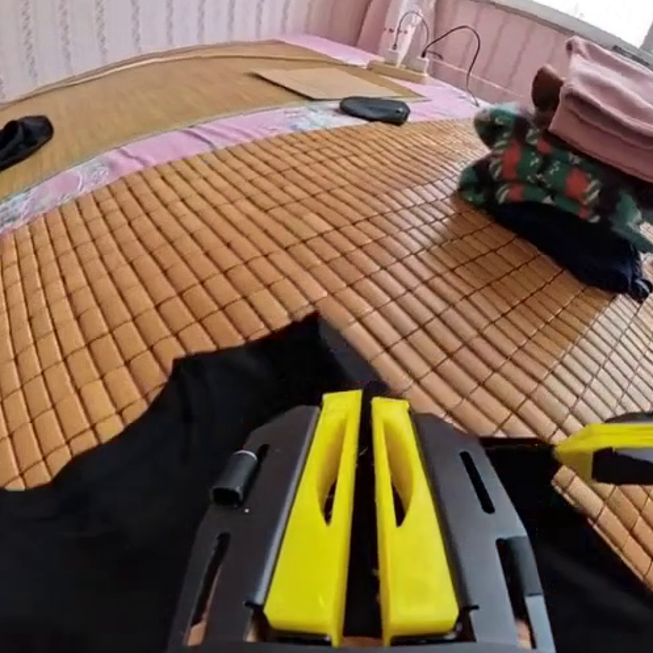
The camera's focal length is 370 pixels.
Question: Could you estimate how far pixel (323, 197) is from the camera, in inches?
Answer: 26.6

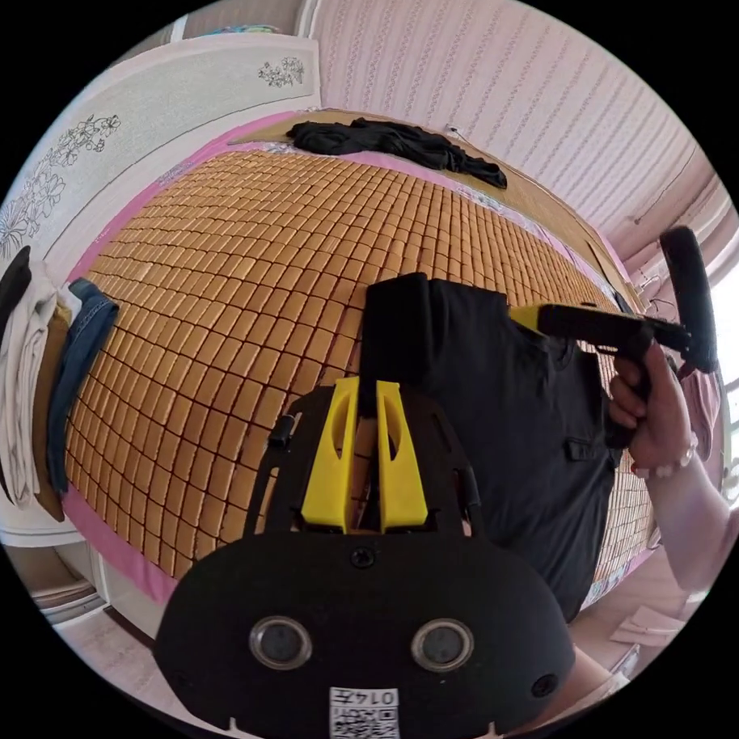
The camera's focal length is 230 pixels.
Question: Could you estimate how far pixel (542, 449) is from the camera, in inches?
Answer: 14.3

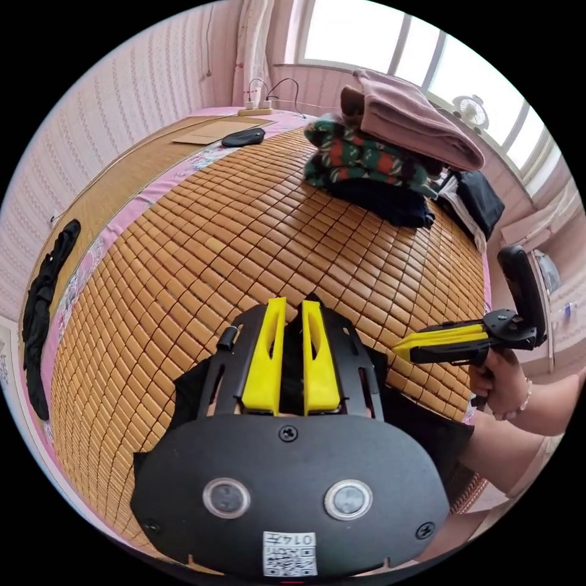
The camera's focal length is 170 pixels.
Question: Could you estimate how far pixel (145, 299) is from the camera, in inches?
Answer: 12.5

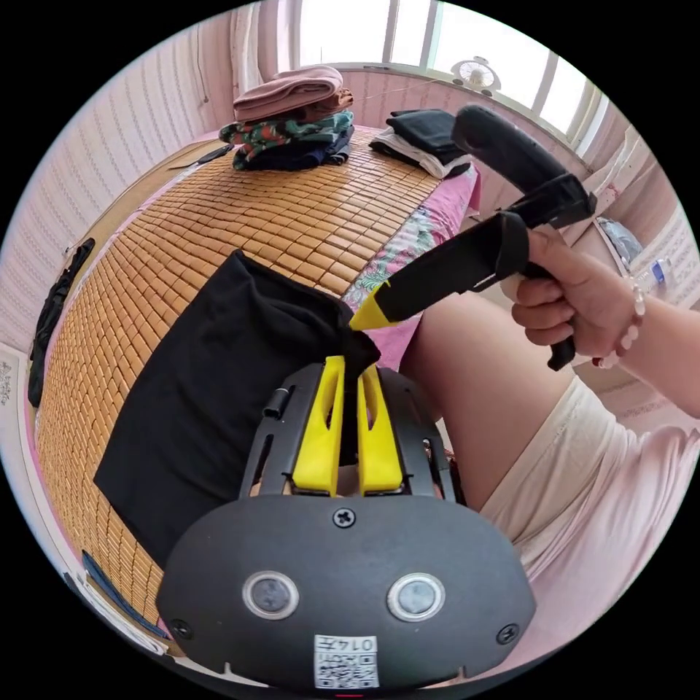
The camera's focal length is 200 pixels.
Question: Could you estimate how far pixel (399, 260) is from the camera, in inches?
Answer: 16.3

